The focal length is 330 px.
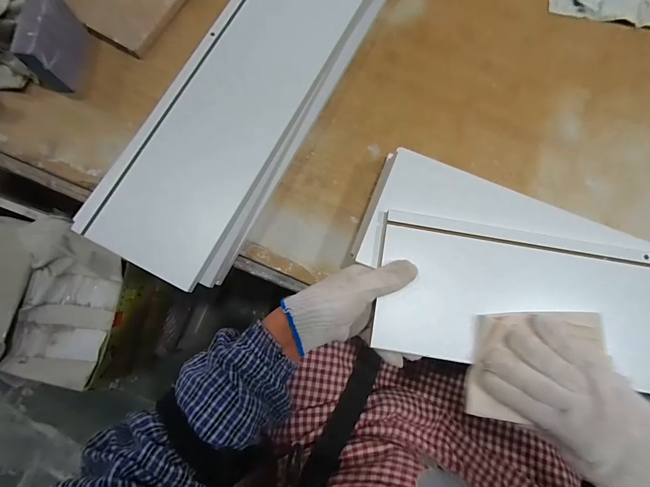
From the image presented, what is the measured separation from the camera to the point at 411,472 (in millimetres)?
338

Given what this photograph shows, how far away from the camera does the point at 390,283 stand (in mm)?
314

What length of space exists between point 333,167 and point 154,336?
2.164 ft

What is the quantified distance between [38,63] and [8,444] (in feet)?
4.467

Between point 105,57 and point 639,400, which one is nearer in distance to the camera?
point 639,400

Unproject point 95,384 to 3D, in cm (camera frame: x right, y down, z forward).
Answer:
(-42.6, 26.4, 62.1)

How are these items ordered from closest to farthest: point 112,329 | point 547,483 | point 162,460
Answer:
point 162,460 < point 547,483 < point 112,329

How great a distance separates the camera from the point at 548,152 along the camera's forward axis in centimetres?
44.4

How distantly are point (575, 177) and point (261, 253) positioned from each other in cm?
43.2

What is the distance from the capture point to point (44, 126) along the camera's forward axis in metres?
0.439

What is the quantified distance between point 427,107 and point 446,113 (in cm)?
2.7

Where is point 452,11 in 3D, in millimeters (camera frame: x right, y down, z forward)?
(190, -343, 488)

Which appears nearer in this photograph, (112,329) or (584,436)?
(584,436)

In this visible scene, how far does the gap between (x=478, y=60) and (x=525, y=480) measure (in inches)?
22.12

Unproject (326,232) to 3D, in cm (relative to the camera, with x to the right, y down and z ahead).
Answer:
(0.3, -1.3, 42.0)

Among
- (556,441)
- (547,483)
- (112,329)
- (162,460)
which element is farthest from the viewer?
(112,329)

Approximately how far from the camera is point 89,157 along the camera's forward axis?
43.7cm

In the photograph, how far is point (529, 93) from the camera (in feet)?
1.524

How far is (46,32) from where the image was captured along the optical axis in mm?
400

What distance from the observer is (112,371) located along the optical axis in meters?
0.659

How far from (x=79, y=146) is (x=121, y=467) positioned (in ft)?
1.292

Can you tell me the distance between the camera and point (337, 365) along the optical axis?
0.438 m
